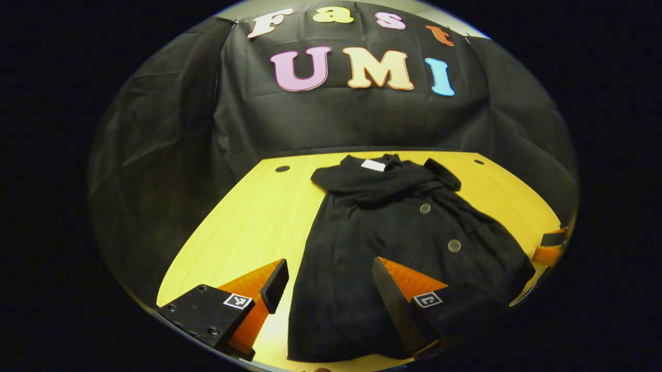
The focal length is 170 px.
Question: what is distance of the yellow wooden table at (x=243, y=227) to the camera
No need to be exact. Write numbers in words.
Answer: Twenty-seven centimetres

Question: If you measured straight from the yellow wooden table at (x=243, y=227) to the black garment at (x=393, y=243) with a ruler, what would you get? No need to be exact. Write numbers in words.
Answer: Twenty-six centimetres

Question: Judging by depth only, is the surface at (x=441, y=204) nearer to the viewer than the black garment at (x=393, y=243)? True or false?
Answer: False

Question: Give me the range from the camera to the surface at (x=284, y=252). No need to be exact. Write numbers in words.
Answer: Twenty-two centimetres

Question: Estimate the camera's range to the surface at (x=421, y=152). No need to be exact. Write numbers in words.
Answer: Fifty-nine centimetres

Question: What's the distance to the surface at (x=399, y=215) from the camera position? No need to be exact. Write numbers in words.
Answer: Twenty-seven centimetres

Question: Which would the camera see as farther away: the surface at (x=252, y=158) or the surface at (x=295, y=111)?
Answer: The surface at (x=252, y=158)

